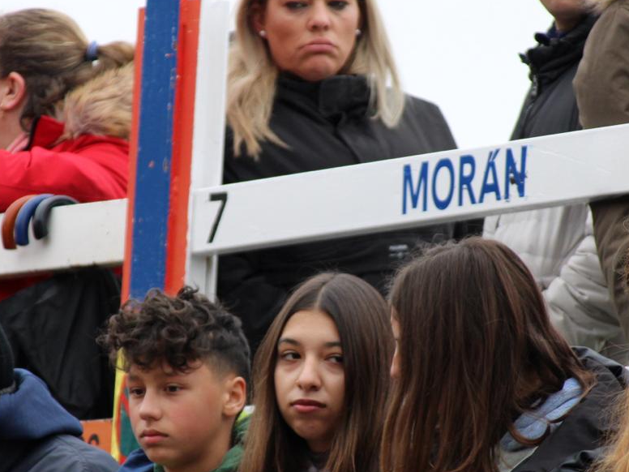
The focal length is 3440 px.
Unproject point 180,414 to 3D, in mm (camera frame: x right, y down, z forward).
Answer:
(-325, 431, 8333)

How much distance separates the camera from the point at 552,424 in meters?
6.61

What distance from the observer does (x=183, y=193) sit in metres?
10.1

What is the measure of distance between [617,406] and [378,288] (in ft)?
11.5

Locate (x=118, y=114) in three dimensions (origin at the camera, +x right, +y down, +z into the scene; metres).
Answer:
(-0.63, -0.39, 10.99)

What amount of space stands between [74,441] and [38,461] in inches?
9.0

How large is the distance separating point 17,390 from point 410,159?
4.05ft

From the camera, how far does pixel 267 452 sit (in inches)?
303

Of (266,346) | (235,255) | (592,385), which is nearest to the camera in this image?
(592,385)

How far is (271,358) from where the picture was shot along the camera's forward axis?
26.0 feet

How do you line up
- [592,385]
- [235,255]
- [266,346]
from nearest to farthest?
[592,385], [266,346], [235,255]

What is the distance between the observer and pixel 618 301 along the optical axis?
313 inches

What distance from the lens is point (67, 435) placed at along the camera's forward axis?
924 centimetres

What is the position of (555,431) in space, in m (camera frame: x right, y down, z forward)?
(0.46, 0.37, 6.56)

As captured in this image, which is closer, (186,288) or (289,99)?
(186,288)

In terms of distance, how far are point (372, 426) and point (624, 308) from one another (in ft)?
2.27

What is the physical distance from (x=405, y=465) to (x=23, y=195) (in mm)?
4426

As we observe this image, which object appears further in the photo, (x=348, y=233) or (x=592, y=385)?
(x=348, y=233)

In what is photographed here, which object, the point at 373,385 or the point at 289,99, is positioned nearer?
the point at 373,385

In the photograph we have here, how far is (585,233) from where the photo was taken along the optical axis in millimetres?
9011

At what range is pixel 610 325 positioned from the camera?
8.56 metres

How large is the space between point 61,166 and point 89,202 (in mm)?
147

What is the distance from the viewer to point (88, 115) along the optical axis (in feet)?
36.2
